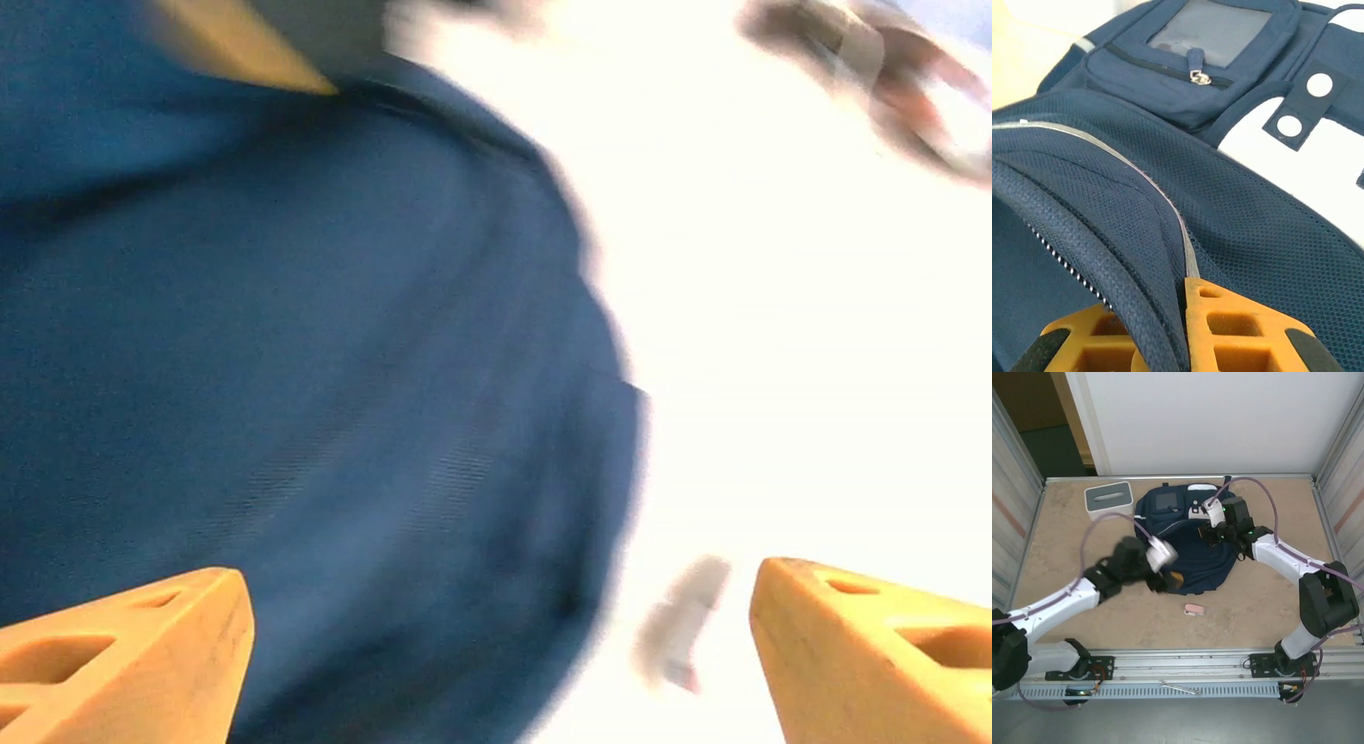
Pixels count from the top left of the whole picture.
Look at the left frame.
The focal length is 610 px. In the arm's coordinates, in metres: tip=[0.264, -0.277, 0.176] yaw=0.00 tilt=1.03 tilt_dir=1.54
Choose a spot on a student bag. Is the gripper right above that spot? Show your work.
Student bag: at (311, 388)
Spot straight below the gripper: (468, 684)
Gap right in the image ≈ -0.055 m
Gap up in the image ≈ 0.075 m
Image right, in the arm's axes = (cos(yaw), sin(yaw)) = (cos(0.00), sin(0.00)) = (1.000, 0.000)
Image up, in the arm's axes = (-sin(yaw), cos(yaw)) = (0.000, 1.000)
Move = gap right × image right + gap up × image up = -0.055 × (1.000, 0.000) + 0.075 × (0.000, 1.000) = (-0.055, 0.075) m
New position = tip + move = (0.264, -0.277) + (-0.055, 0.075) = (0.209, -0.202) m
Length of the move = √((-0.055)² + 0.075²) = 0.093 m
Lined up (within 0.02 m)? 0.093 ≥ 0.02, so no
